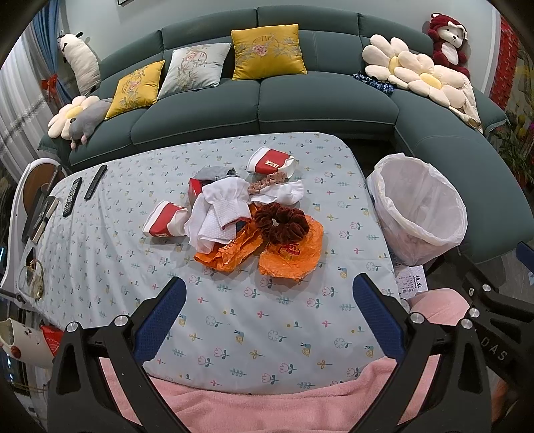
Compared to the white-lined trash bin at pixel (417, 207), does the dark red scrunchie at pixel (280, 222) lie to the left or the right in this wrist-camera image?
Left.

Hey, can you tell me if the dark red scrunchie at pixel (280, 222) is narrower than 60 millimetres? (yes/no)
No.

